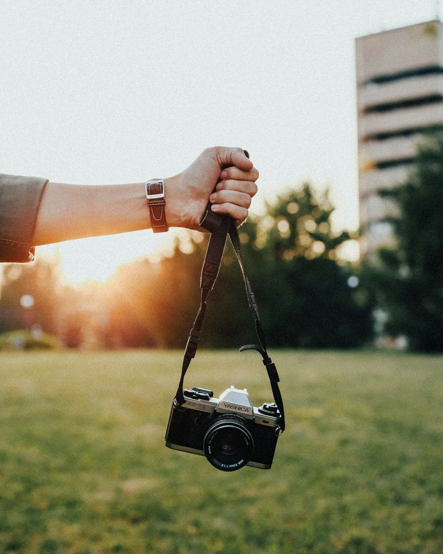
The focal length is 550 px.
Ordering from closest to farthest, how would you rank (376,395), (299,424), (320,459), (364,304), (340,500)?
1. (340,500)
2. (320,459)
3. (299,424)
4. (376,395)
5. (364,304)

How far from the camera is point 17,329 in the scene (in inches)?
1631

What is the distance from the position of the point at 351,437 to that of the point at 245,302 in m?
15.8

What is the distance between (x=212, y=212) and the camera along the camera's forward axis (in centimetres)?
160

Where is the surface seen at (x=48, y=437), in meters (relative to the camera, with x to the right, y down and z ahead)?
(-2.49, 2.31, 7.86)

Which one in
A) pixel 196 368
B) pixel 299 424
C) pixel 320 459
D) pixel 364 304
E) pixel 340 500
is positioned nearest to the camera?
pixel 340 500

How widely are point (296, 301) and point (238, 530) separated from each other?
28186 millimetres

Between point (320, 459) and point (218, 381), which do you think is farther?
point (218, 381)

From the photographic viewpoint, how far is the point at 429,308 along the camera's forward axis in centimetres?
2638

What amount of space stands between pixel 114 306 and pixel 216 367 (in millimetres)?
17157

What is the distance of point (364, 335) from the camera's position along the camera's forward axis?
34.4 metres

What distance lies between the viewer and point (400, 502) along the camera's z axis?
19.2 ft

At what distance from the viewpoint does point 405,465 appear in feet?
22.7

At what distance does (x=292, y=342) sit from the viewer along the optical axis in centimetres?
3303

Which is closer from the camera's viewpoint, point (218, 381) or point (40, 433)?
point (40, 433)

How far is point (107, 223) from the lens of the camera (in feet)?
5.57

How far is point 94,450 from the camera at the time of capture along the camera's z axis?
742 cm

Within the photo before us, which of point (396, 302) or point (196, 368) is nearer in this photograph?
point (196, 368)

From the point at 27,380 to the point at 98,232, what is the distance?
38.0ft

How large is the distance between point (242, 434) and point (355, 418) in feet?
26.3

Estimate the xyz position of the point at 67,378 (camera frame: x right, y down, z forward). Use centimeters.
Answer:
(-354, 233, 1255)

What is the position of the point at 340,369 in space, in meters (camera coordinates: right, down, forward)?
(3.30, 2.57, 15.11)

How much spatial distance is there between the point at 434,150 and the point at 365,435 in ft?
75.2
